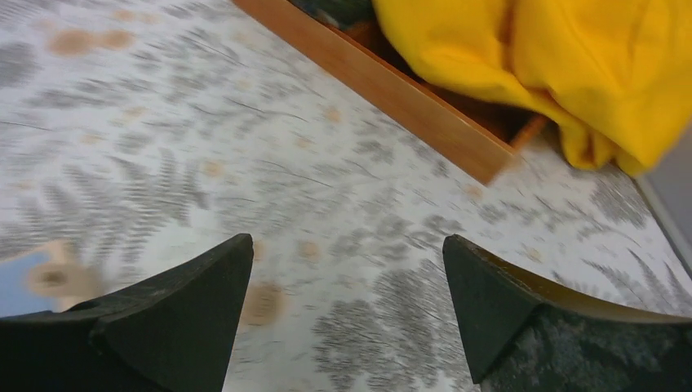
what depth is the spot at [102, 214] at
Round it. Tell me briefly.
Estimated at 26cm.

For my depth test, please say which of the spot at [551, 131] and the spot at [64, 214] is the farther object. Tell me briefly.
Farther: the spot at [551, 131]

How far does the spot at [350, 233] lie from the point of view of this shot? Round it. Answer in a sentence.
It's about 27cm away.

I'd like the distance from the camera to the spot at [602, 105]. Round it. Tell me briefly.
Roughly 24cm.

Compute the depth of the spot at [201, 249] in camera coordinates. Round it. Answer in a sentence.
It's about 26cm away.

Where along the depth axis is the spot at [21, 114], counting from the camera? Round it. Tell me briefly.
Roughly 30cm from the viewpoint.

